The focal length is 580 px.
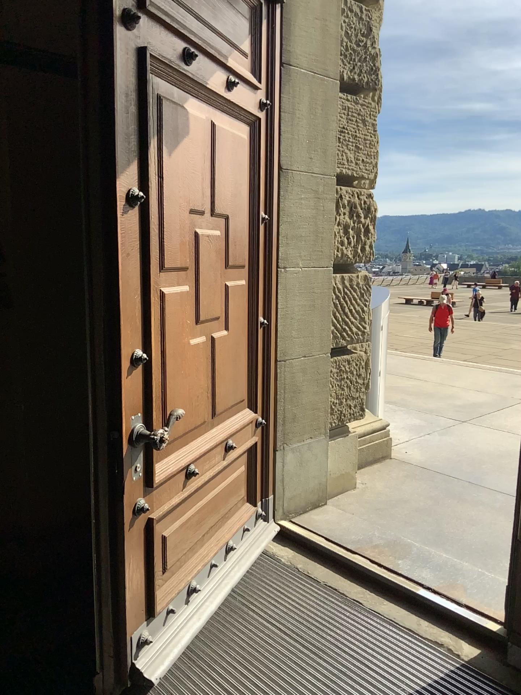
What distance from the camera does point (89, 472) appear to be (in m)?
1.94

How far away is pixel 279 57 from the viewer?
2885 millimetres

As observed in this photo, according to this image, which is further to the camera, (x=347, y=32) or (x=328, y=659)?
(x=347, y=32)

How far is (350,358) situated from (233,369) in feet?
3.74

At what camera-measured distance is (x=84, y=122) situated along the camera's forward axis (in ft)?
8.77

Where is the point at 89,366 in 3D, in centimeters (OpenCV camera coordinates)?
(-54, 9, 185)

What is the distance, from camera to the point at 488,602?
2469mm

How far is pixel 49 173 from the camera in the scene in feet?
8.63

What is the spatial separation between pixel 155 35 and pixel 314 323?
72.1 inches

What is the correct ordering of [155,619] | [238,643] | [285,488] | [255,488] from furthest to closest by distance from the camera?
[285,488] > [255,488] > [238,643] > [155,619]

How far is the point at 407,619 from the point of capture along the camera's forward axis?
8.18ft

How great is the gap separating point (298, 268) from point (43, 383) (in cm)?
145

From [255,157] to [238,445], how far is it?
4.58ft

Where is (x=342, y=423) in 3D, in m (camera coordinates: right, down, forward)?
(0.53, 0.54, 3.70)

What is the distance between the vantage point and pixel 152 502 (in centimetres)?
203

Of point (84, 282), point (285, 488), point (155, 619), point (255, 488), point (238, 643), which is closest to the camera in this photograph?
point (155, 619)

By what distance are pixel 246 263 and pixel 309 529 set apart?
1530 mm

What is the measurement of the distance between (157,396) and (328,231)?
1.68 meters

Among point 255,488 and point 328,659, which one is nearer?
point 328,659

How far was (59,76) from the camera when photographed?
8.43ft

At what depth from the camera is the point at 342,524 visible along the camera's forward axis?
3293 millimetres

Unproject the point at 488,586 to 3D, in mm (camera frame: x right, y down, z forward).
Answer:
(1012, 1089, 2553)

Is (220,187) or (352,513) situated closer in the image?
(220,187)
